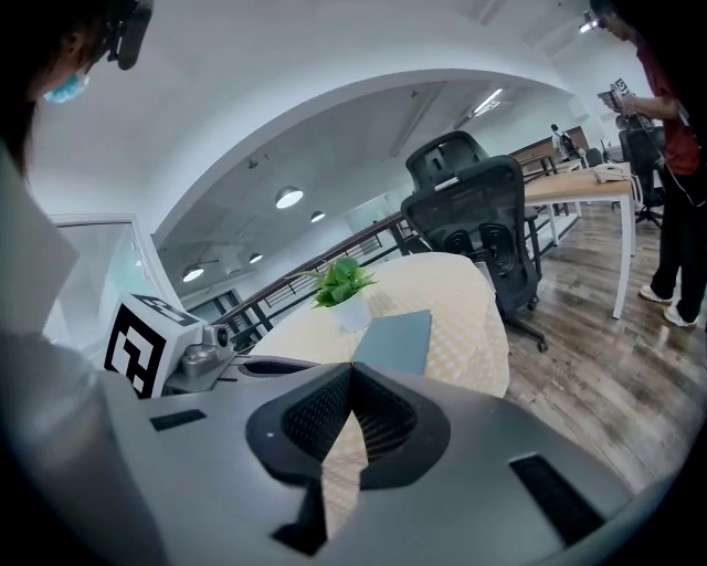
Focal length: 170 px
How far is it from the spot at column 502, row 294 over to the notebook near column 398, row 337? If something is missing from the image, reply "absent". 642 millimeters
distance camera the spot at column 417, row 412 51 millimeters
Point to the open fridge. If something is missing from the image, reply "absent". absent
